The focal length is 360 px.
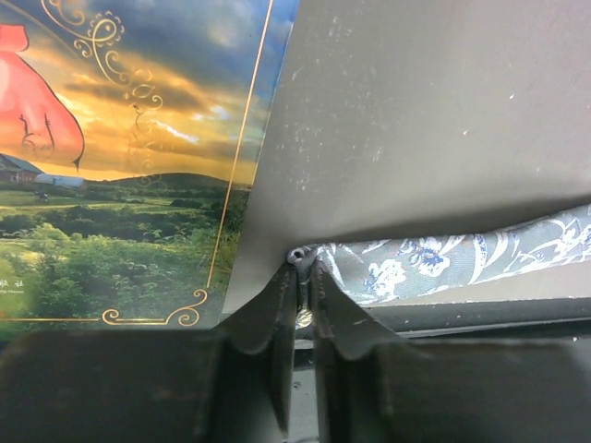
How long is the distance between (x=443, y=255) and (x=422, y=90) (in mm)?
77

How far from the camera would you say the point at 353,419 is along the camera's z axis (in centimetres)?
4.4

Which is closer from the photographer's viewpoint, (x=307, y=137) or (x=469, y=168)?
(x=307, y=137)

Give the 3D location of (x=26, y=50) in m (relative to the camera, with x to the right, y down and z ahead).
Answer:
(-0.061, -0.038, 0.080)

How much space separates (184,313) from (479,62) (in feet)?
0.463

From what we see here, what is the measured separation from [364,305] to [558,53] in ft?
0.435

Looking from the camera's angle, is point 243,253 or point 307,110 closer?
point 307,110

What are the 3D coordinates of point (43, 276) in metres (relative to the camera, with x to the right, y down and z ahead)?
(-0.077, 0.016, 0.107)

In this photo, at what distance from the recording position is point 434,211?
16.2 cm

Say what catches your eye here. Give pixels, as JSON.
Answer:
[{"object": "tie", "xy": [444, 262]}]

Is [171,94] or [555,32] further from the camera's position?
[555,32]

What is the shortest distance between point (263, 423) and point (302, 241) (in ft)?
0.291

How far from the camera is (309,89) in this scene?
0.379ft

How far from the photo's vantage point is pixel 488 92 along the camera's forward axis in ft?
0.454

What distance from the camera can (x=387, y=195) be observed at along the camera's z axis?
148 mm

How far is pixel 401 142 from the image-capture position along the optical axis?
0.137m

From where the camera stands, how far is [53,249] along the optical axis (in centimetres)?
10.4

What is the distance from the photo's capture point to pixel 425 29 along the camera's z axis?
0.118 metres
